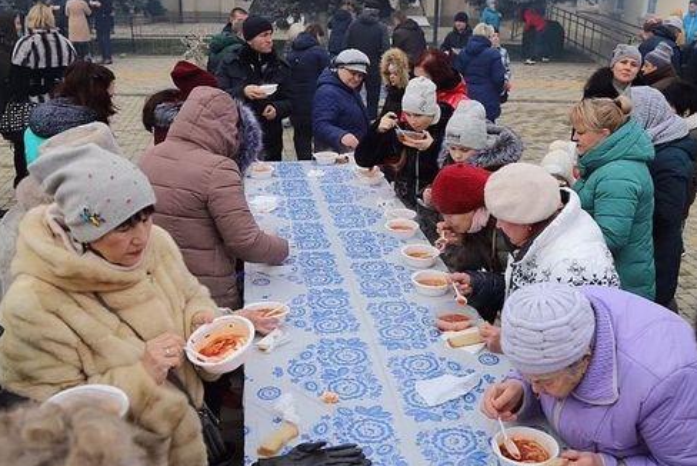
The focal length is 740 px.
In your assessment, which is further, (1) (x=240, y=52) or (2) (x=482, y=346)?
(1) (x=240, y=52)

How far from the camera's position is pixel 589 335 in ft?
7.78

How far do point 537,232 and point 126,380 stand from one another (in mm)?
1795

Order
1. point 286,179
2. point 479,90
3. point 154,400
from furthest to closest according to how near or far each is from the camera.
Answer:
point 479,90 > point 286,179 > point 154,400

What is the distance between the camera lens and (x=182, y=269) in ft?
10.5

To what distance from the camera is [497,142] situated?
4.68 metres

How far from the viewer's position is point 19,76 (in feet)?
23.9

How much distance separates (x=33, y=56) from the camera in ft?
24.0

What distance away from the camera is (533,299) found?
2387 millimetres

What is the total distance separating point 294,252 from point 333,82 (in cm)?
294

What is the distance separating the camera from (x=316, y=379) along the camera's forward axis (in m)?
3.17

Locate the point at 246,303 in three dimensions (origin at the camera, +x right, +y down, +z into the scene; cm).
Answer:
(-53, 37, 387)

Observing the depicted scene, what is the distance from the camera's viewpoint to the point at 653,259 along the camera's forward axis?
4410 millimetres

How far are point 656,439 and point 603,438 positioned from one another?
0.17m

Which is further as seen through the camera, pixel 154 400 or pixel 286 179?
pixel 286 179

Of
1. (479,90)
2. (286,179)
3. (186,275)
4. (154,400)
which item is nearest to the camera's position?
(154,400)

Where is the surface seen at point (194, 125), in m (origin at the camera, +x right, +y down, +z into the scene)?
(-0.81, -0.57, 3.92)

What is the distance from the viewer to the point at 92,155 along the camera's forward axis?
2.68m

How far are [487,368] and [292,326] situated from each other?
3.19 ft

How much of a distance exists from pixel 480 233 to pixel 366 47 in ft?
29.1

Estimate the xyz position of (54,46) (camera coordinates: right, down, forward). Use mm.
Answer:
(-2963, -1882, 7488)

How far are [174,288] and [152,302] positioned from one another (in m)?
0.26

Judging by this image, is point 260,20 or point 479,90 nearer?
point 260,20
